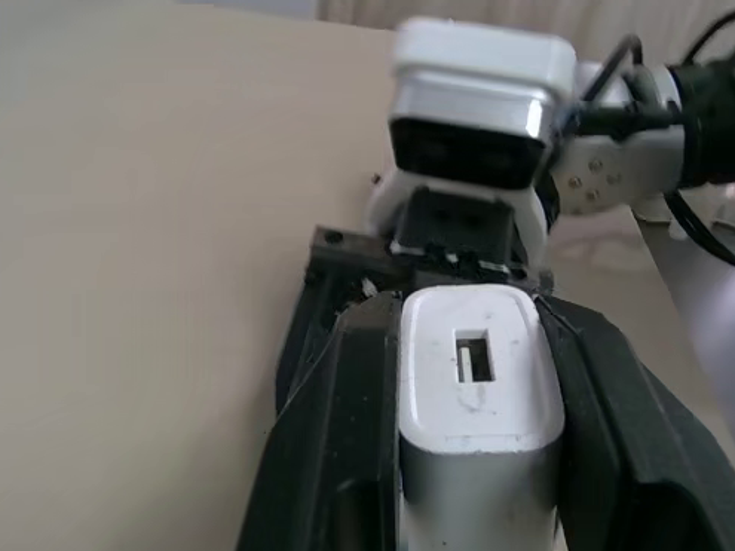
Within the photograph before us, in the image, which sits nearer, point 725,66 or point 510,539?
point 510,539

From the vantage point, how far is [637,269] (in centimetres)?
29.3

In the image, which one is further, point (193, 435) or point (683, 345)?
point (683, 345)

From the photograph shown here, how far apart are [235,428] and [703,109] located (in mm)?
228

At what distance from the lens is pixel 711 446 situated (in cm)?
6.0

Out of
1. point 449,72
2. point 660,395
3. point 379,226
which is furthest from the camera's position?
point 379,226

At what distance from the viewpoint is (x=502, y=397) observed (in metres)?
0.076

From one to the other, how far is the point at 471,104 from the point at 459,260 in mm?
51

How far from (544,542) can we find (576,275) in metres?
0.223

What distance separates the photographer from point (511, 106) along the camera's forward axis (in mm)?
163

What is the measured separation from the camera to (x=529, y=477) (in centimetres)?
7.2

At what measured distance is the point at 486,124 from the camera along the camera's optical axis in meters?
0.167

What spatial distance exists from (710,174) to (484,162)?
140 millimetres

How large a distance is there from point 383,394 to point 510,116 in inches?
4.62

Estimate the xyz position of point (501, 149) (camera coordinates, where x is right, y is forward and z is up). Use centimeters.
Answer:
(4.0, 17.2, 3.8)

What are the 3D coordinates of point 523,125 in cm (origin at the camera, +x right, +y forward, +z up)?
(4.4, 16.4, 4.3)

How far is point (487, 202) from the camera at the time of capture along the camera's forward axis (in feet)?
0.693

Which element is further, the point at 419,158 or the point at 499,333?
the point at 419,158

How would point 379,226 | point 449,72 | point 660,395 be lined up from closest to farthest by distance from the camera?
point 660,395 → point 449,72 → point 379,226

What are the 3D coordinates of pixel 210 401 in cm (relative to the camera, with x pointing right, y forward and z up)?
(-5.2, 19.9, -4.2)

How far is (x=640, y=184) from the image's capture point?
0.260 metres

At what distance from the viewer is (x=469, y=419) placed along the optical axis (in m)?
0.074

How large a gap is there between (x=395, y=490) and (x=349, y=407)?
0.011m
